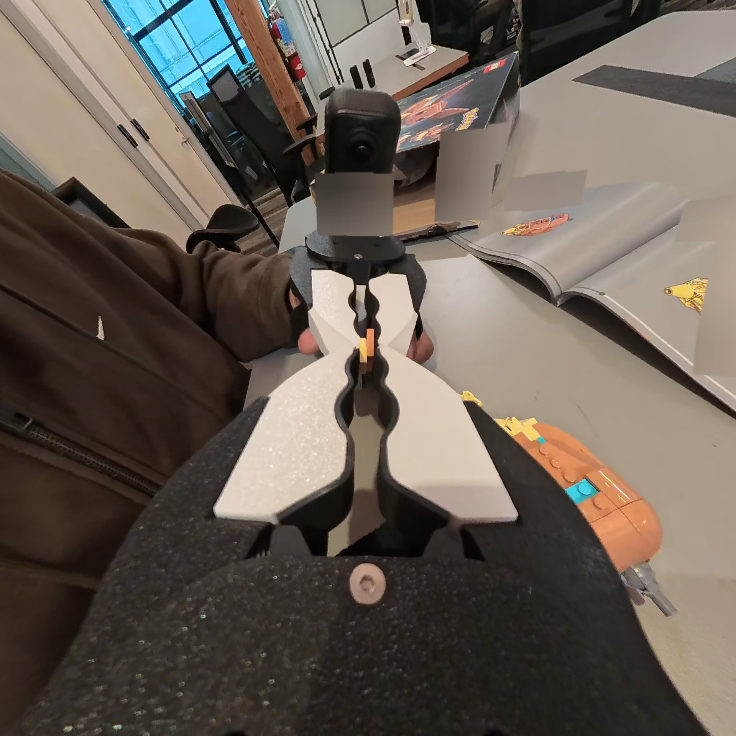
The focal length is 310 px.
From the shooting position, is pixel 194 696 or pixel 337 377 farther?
pixel 337 377

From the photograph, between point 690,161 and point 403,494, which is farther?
point 690,161

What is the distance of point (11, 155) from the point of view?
1669 mm

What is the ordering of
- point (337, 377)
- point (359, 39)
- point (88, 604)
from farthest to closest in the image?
point (359, 39)
point (88, 604)
point (337, 377)

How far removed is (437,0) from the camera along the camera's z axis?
2.834 m

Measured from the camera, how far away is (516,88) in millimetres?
476

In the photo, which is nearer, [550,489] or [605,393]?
[550,489]

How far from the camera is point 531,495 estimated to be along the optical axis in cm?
6.9

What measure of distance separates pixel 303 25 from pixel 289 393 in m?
6.465

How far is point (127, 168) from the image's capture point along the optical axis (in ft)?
7.941

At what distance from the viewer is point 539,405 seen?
0.216 meters

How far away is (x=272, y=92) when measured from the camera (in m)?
2.275

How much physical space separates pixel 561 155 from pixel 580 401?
0.363 meters

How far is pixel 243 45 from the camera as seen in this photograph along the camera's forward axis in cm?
409.7

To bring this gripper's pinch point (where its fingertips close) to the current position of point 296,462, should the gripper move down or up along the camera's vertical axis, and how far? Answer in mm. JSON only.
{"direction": "down", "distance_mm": 31}

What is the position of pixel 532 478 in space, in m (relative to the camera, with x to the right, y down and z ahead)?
(0.039, 0.026, 0.072)

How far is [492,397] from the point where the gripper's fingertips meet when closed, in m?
0.133

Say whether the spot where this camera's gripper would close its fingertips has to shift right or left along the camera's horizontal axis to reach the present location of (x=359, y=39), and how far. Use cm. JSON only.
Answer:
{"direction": "left", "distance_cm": 13.2}

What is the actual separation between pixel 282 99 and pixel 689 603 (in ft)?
10.204

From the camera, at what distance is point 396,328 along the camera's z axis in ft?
0.564

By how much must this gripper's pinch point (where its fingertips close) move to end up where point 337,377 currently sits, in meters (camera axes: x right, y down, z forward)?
(-0.010, 0.011, -0.039)

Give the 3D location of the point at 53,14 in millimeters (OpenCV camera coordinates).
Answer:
(-2230, -2510, 2192)

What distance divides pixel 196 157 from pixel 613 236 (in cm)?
435.7

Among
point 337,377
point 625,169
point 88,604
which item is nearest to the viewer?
point 337,377

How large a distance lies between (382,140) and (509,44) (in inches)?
185.53

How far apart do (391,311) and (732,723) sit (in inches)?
8.54

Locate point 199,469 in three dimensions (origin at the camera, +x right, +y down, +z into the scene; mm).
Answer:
(-39, 24, 72)
